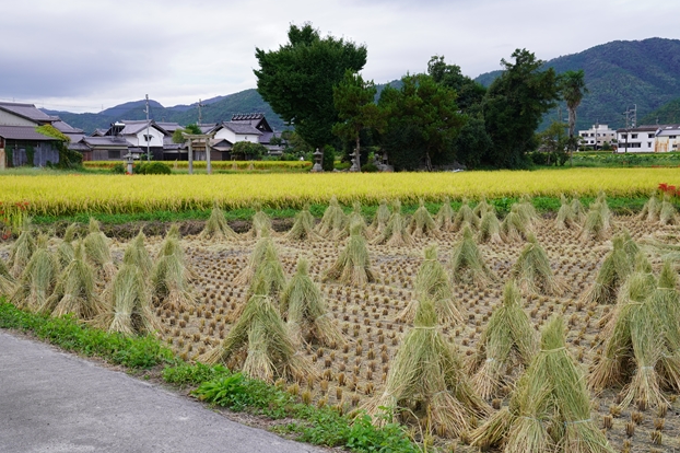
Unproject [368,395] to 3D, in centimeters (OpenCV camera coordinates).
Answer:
(23, 133, 515)

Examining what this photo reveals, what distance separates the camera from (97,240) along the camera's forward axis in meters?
9.78

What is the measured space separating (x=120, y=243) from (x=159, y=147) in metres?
57.8

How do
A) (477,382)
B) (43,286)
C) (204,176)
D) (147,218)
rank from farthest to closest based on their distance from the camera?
(204,176) → (147,218) → (43,286) → (477,382)

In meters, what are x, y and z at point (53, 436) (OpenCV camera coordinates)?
(-1.82, 1.33, 4.16)

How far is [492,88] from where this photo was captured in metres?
44.8

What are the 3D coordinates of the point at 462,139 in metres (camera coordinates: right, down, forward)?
(7.77, -5.49, 41.41)

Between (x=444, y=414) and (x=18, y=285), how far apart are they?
6136mm

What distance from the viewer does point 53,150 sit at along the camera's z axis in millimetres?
39144

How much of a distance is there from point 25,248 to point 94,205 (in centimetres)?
626

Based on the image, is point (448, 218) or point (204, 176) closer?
point (448, 218)

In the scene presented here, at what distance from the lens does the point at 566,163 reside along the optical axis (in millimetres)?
52594

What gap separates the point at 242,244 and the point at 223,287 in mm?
3994

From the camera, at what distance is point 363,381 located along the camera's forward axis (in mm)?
5541

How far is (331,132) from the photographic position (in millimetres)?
42525

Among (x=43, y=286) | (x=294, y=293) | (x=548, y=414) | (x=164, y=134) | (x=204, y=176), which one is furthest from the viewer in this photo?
(x=164, y=134)

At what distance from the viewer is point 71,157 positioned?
134 feet

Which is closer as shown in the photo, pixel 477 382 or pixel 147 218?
pixel 477 382

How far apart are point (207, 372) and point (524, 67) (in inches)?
1602

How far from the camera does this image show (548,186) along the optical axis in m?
22.4

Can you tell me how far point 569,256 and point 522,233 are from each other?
2.13 metres

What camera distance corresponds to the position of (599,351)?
20.5ft
